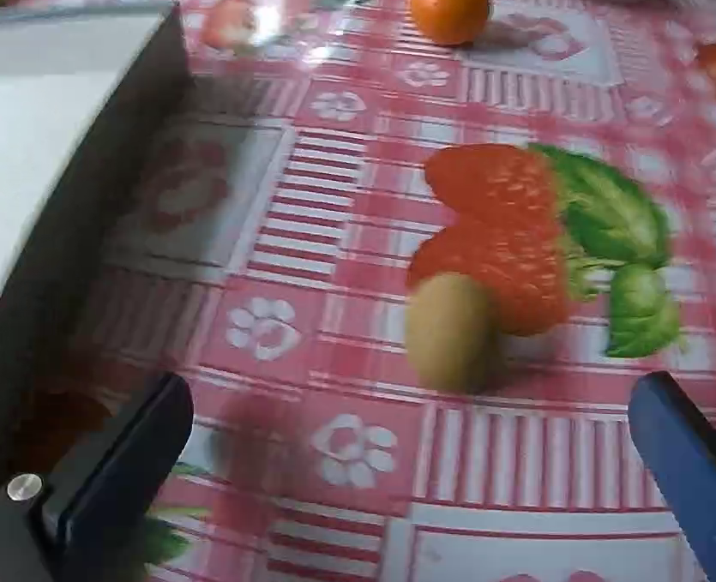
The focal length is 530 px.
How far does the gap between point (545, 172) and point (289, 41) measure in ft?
0.42

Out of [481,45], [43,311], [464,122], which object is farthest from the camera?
[481,45]

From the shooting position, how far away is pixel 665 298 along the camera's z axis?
5.47 inches

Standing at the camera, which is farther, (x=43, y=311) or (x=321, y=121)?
(x=321, y=121)

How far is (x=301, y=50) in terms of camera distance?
0.21 m

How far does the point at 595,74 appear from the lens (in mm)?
200

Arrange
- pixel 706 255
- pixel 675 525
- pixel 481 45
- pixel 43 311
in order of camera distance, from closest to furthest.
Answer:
pixel 675 525 → pixel 43 311 → pixel 706 255 → pixel 481 45

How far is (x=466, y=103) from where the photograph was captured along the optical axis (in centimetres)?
18.8

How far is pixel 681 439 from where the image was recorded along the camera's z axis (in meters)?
0.08

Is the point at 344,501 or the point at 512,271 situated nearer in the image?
the point at 344,501

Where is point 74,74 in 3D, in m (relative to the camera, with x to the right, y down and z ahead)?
(-0.134, -0.094, 0.204)

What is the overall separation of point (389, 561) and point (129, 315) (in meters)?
0.10

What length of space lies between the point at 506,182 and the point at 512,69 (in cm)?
6.9

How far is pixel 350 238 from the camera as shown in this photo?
154mm

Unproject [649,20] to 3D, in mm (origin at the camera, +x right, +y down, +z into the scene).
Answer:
(160, -147, 232)

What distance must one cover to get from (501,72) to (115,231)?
161 mm

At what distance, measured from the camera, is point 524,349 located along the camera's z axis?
0.13 m

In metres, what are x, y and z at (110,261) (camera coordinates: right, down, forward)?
(-0.077, -0.007, 0.152)

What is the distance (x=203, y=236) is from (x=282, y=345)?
4.5 cm

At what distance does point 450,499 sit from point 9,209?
0.560ft

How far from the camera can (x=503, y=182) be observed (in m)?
0.17

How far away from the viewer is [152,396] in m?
0.09

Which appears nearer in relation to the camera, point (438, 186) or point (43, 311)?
point (43, 311)
